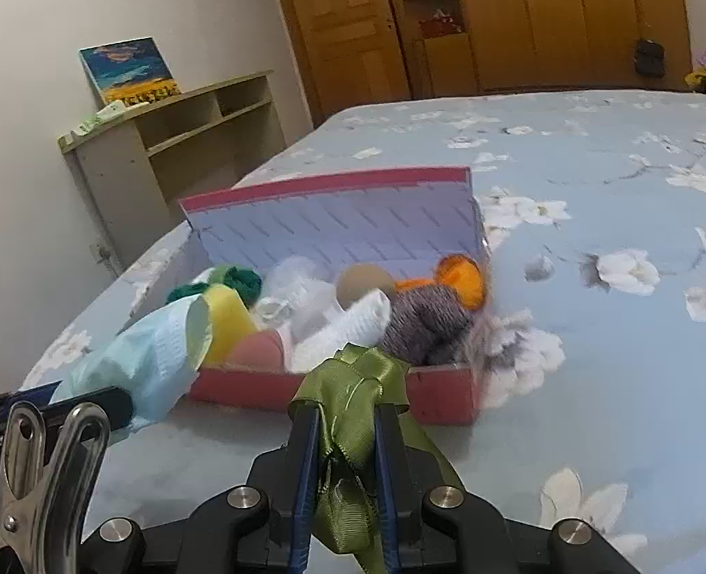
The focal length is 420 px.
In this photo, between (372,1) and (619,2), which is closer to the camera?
(619,2)

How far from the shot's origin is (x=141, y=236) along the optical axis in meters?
1.48

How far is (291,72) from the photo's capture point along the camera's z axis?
318.9 centimetres

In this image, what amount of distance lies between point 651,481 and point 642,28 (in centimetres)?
308.4

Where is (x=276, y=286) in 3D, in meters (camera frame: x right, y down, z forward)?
(-0.063, -0.001, 0.341)

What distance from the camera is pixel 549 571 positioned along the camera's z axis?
5.9cm

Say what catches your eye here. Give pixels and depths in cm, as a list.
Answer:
- green satin ribbon [350, 425]: 11.8 cm
- blue floral bedspread [657, 466]: 16.5 cm

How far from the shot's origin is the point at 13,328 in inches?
43.43

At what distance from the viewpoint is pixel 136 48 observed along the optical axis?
5.213 ft

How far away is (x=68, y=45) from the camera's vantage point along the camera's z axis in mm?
1230

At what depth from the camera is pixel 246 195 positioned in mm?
366

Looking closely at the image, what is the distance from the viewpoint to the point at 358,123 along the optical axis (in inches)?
43.16

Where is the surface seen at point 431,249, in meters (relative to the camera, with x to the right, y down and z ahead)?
(0.068, -0.033, 0.358)

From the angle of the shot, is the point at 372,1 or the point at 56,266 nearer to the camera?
the point at 56,266

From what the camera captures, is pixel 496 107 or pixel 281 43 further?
pixel 281 43

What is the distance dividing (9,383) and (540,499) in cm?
156.8

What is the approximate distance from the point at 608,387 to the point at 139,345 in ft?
0.84

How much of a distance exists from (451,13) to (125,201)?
2671 mm
